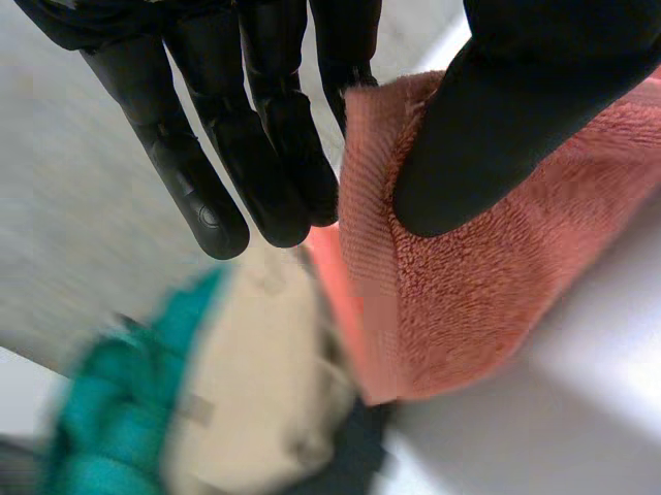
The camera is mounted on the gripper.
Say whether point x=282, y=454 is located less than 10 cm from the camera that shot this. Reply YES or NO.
NO
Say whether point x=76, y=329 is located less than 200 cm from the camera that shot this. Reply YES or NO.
YES
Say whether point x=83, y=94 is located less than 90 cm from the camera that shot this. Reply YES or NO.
YES
